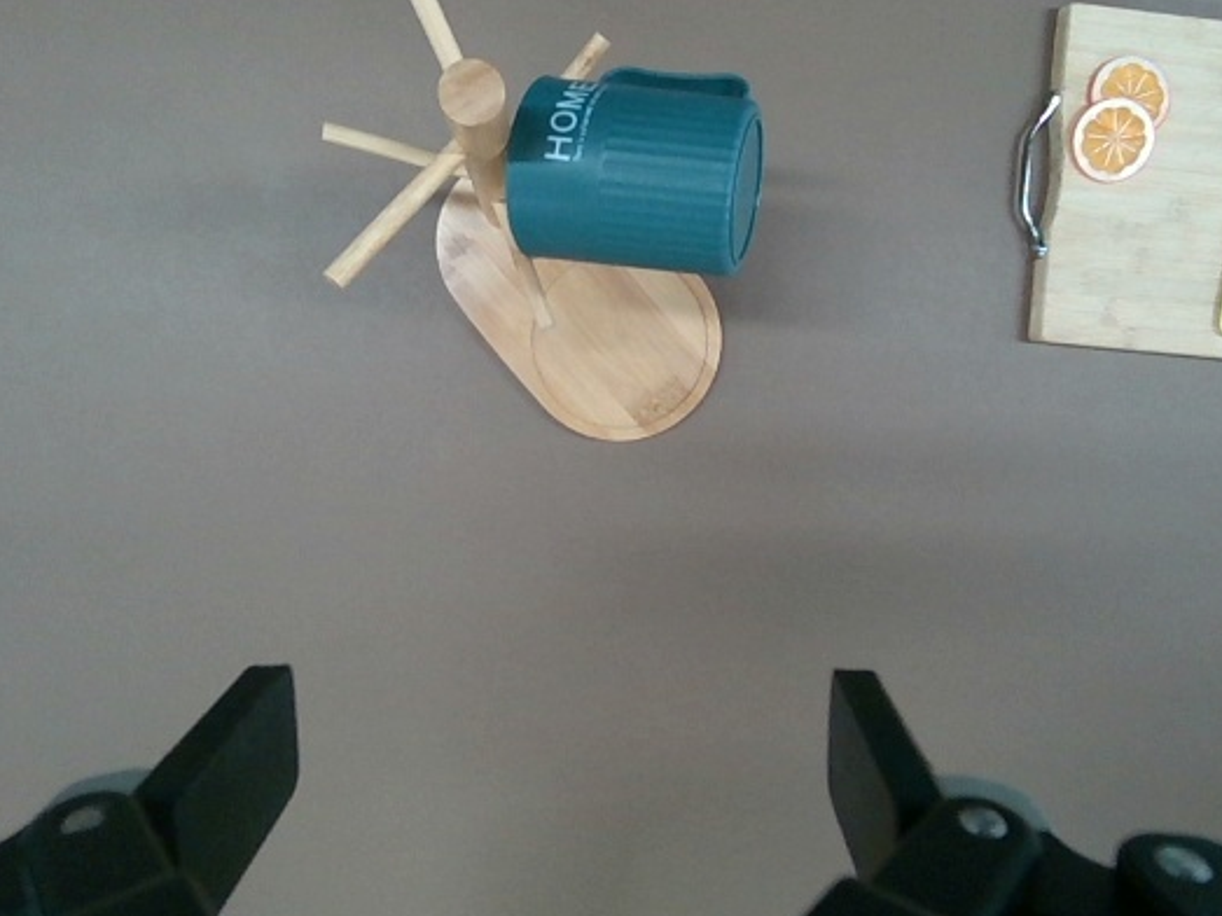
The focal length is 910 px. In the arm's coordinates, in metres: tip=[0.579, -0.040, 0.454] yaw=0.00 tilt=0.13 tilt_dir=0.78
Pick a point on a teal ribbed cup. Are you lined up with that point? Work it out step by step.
Teal ribbed cup: at (636, 167)
Spot straight below the gripper: (544, 475)
Gap right in the image: about 0.036 m
Gap up in the image: about 0.145 m
Image right, in the arm's axes = (cos(yaw), sin(yaw)) = (cos(0.00), sin(0.00)) = (1.000, 0.000)
Image up, in the arm's axes = (-sin(yaw), cos(yaw)) = (0.000, 1.000)
Move = gap right * image right + gap up * image up = 0.036 * (1.000, 0.000) + 0.145 * (0.000, 1.000) = (0.036, 0.145) m
Target = tip + move = (0.579, -0.040) + (0.036, 0.145) = (0.615, 0.105) m
Length of the move = sqrt(0.036^2 + 0.145^2) = 0.149 m
Lined up (within 0.02 m)? 0.149 >= 0.02, so no
